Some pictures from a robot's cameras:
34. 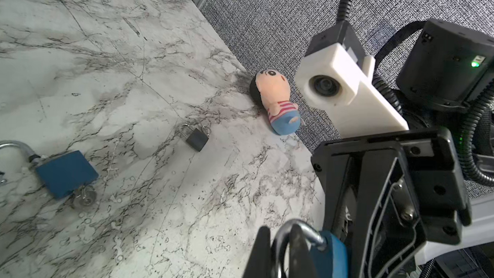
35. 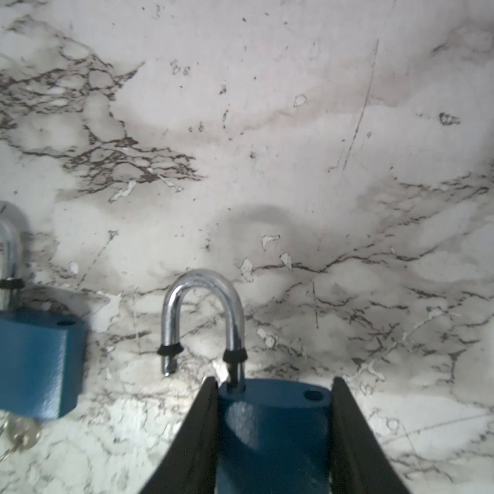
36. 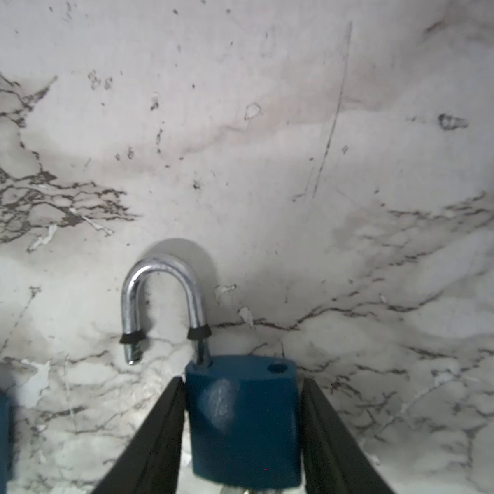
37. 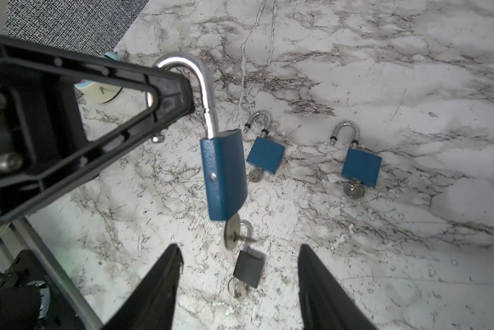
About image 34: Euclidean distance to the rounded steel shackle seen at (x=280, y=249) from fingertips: 1.6 centimeters.
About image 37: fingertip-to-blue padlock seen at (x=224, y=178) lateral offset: Left by 0.6 centimeters.
